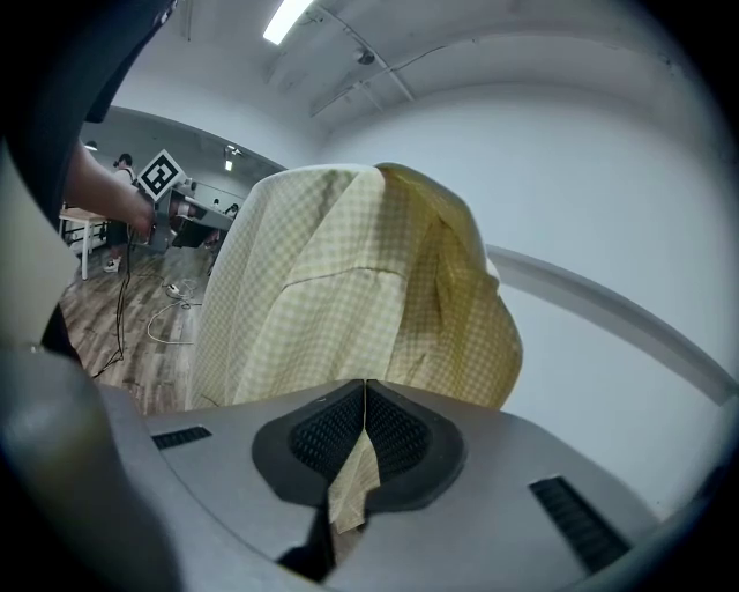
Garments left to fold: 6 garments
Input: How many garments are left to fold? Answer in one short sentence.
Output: There are 6 garments left to fold.
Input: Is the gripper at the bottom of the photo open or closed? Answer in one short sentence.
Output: The gripper is closed, with its finger tips together.
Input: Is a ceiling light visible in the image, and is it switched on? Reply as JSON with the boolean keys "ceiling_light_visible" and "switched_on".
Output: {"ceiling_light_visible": true, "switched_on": true}
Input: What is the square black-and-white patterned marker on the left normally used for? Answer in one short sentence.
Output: It is normally used to let a camera track position and orientation.
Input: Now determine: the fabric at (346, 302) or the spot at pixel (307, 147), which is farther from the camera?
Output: Of the fabric at (346, 302) and the spot at pixel (307, 147), the more remote from the camera is the spot at pixel (307, 147).
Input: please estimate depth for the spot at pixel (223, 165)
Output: In camera coordinates, the spot at pixel (223, 165) has a depth of 124.7 in.
